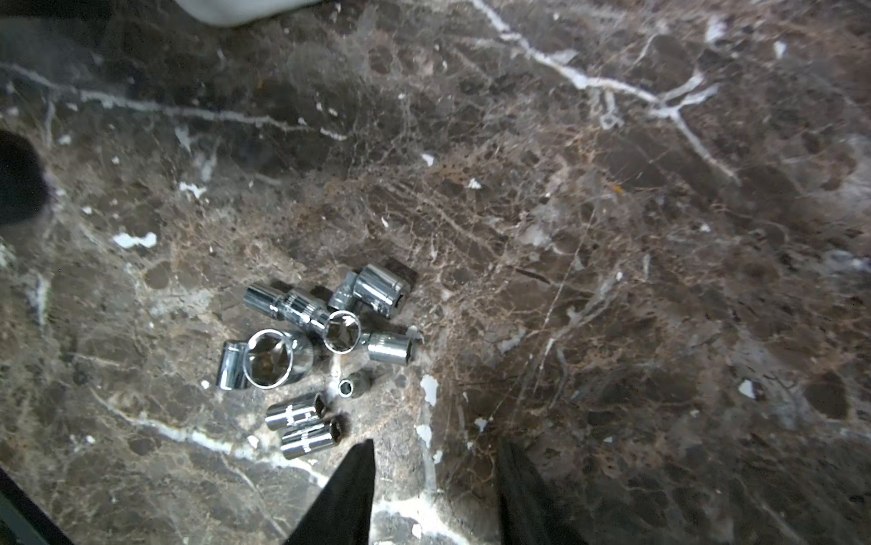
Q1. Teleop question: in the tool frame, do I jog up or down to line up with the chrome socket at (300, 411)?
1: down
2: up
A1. 1

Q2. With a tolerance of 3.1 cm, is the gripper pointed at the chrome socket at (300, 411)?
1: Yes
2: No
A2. 2

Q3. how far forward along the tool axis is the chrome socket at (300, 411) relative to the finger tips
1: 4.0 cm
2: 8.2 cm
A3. 1

